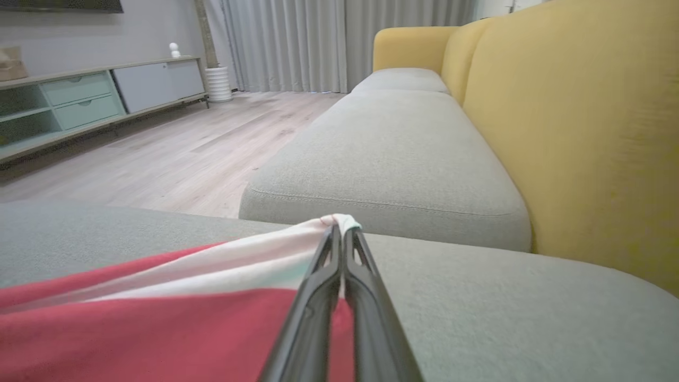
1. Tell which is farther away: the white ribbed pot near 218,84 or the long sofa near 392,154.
The white ribbed pot
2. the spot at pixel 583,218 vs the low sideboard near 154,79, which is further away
The low sideboard near 154,79
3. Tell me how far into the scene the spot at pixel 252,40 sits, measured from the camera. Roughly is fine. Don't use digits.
Three hundred thirty-two centimetres
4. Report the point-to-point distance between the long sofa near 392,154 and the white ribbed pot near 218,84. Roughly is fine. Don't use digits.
Three hundred ten centimetres
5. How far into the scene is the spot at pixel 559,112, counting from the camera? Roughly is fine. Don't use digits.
Forty-four centimetres
